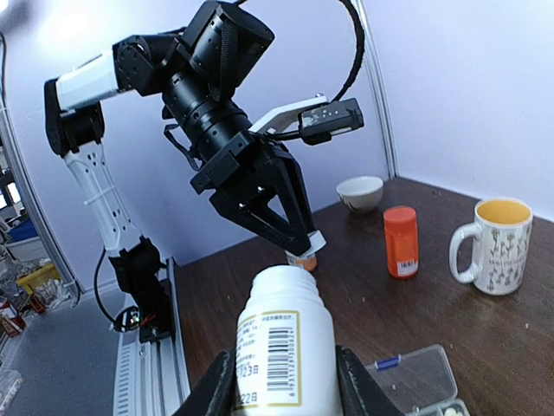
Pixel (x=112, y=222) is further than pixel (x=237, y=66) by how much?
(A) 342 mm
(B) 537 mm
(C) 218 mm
(C)
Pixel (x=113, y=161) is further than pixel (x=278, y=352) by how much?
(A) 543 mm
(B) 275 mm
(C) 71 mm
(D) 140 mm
(A)
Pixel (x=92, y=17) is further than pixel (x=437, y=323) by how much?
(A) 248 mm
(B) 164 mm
(B)
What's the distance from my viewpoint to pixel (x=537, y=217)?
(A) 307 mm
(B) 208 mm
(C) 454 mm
(C)
